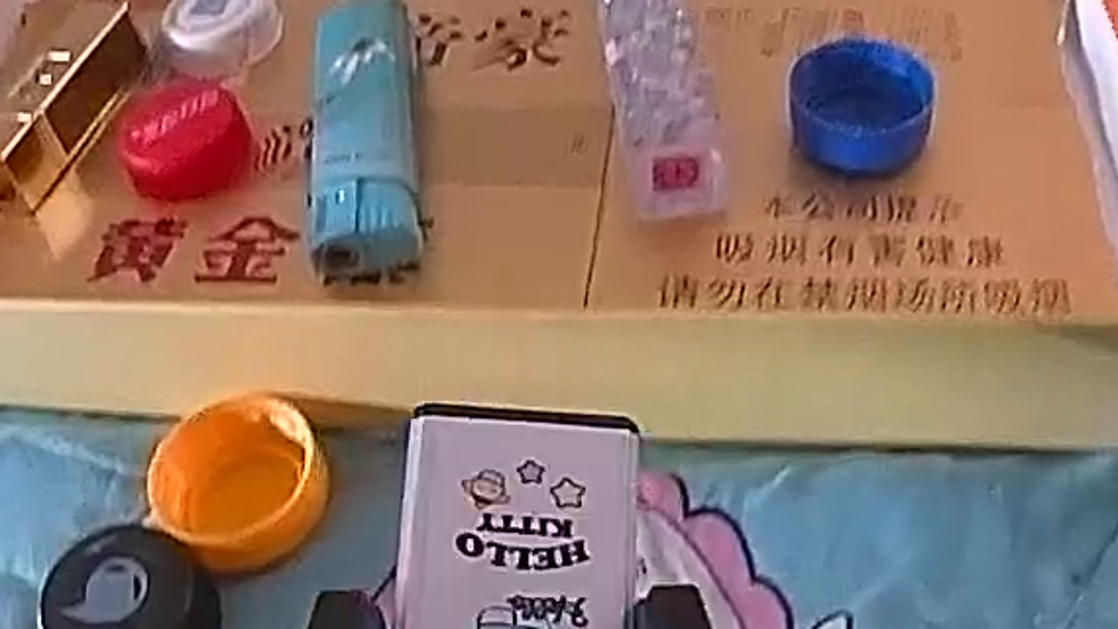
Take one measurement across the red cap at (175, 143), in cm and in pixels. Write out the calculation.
Real span ≈ 3.0 cm
Edge pixels: (121, 157), (249, 125)
Span in pixels = √((249 − 121)² + (157 − 125)²) = 132 px
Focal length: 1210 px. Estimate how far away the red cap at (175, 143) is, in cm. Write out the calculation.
Depth = focal length × real span / span in pixels = 1210 × 3.0 / 132 = 27.5 cm
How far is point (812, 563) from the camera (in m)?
0.181
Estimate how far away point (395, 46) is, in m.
0.267
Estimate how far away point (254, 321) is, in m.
0.192
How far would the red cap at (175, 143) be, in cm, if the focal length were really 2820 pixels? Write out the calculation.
Depth = focal length × real span / span in pixels = 2820 × 3.0 / 132 = 64.1 cm
